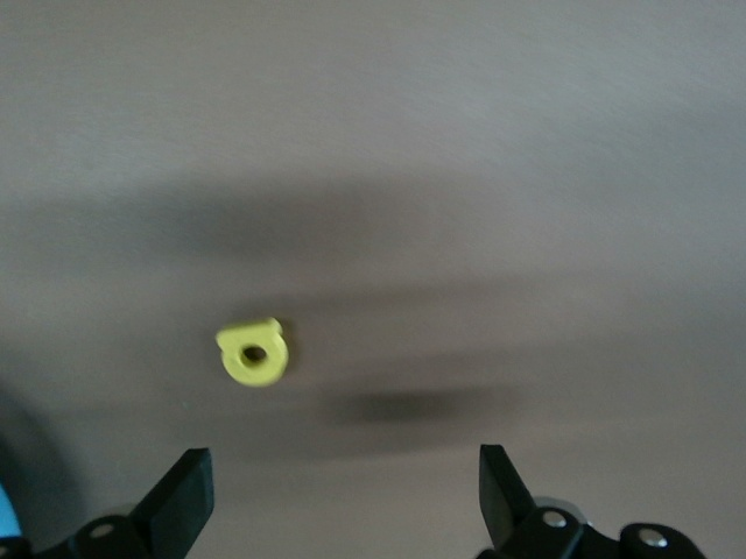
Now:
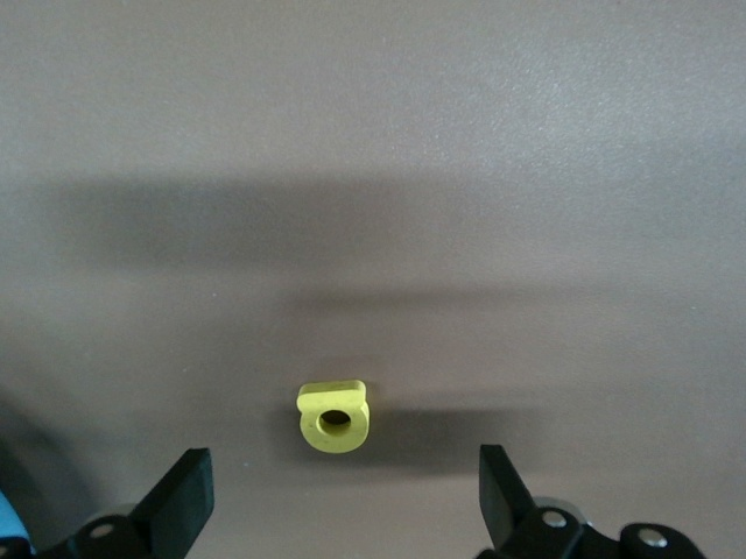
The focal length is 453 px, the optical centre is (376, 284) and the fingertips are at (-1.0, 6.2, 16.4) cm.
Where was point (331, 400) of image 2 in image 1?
[247, 336]
